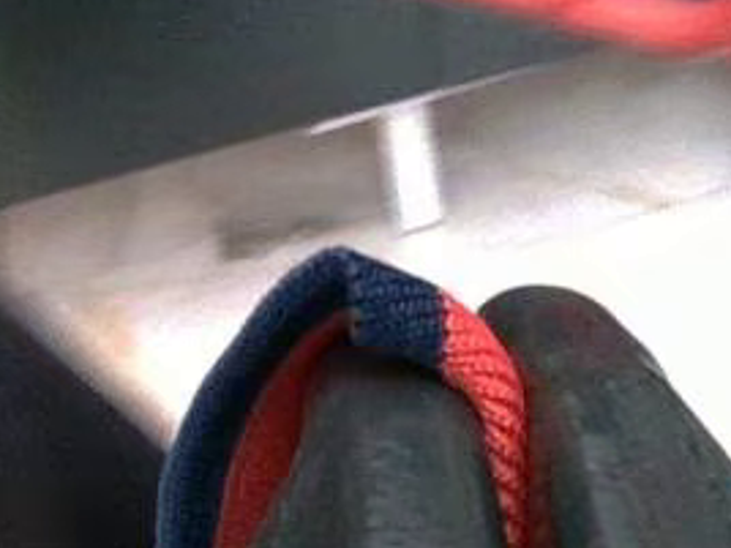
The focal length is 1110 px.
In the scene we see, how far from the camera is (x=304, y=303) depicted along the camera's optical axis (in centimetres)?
7.7

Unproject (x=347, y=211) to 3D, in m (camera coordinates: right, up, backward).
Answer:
(-0.019, 0.063, -1.129)

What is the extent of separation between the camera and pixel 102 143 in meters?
0.854

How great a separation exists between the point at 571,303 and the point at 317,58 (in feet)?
2.558

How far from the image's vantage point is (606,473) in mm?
66

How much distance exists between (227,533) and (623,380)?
0.034m

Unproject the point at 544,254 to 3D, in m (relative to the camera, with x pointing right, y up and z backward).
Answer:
(0.165, 0.017, -1.051)

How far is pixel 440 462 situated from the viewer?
0.214ft

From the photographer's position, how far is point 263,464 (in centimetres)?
8.4

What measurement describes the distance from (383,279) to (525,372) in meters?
0.013

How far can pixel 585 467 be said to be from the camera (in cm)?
6.6

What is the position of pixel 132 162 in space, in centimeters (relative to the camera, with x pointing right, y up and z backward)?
(-18.5, 8.8, -87.3)

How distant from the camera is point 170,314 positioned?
106.2 centimetres

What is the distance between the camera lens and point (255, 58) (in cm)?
83.5

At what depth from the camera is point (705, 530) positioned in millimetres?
63
